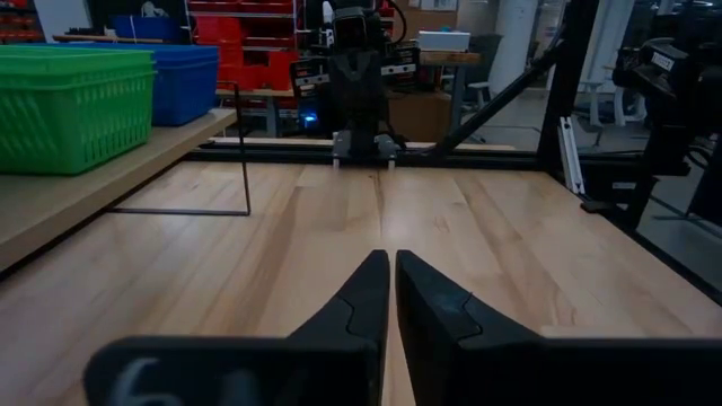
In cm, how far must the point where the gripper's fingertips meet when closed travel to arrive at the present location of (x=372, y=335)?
5.0

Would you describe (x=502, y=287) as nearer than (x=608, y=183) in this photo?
Yes

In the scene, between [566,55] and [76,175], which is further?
[566,55]

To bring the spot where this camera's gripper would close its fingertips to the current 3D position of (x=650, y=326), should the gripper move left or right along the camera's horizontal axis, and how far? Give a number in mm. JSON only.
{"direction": "right", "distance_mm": 257}

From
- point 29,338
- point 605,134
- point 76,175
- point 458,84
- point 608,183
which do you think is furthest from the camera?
point 605,134

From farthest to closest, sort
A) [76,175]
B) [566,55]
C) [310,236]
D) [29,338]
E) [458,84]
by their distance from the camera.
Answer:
[458,84], [566,55], [310,236], [29,338], [76,175]

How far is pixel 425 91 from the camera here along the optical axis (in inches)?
100.67

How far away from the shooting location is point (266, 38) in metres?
2.485

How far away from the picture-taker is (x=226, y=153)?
73.2cm

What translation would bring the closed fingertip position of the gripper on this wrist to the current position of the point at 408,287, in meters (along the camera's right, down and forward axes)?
(0.001, 0.000, -0.022)

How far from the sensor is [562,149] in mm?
674

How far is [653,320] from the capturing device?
0.343 m

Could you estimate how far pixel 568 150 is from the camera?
2.179 feet

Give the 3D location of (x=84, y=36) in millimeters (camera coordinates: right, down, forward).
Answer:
(-2388, -1451, 3084)

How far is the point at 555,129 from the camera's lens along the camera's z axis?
2.265ft

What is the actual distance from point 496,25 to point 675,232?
9.255 feet

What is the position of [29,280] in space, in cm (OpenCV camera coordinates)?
(-34.2, 7.5, 37.0)

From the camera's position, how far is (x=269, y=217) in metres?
0.515

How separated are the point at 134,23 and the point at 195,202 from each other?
10.559 ft

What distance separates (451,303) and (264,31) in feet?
10.140

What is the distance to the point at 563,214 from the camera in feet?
1.798

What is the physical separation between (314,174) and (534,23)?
177.02 inches

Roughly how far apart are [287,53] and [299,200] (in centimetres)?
185.9

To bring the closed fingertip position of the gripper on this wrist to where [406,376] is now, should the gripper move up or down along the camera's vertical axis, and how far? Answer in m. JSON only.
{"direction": "down", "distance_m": 0.112}

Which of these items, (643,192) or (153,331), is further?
(643,192)

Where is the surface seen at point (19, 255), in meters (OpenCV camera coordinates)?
(-0.163, 0.023, 0.172)

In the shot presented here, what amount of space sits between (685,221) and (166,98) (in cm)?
322.4
